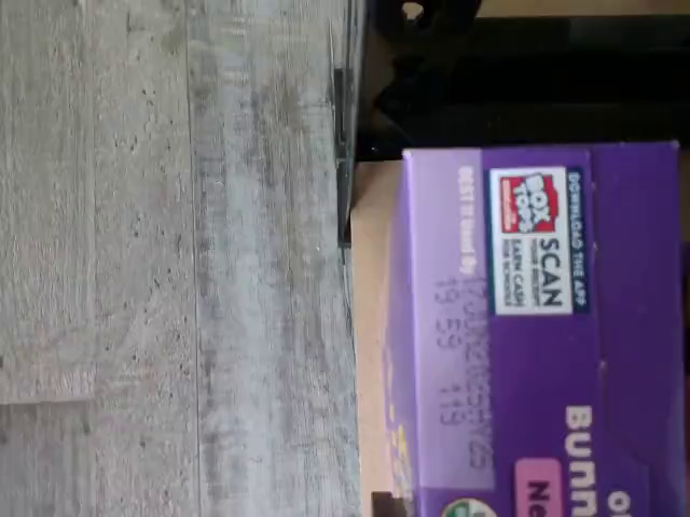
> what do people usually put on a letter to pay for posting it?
a postage stamp
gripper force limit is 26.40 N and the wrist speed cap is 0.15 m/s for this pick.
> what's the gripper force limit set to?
26.40 N
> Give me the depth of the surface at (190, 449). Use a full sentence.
The z-distance from the camera to the surface at (190, 449) is 14.5 inches.
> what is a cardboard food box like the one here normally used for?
it's used to hold and protect packaged food.
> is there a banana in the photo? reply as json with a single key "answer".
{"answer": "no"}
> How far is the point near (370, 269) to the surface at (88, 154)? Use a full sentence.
The actual distance between the point near (370, 269) and the surface at (88, 154) is close to 7.6 inches.
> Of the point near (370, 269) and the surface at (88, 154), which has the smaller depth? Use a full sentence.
In the depth comparison of the point near (370, 269) and the surface at (88, 154), the closer one is the point near (370, 269).
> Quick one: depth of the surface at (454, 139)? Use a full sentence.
The distance between the camera and the surface at (454, 139) comes out to 10.5 inches.
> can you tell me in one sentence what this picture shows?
a close view of a printed cardboard box near some black parts and a tan surface, with grey wood-look planks on the left.
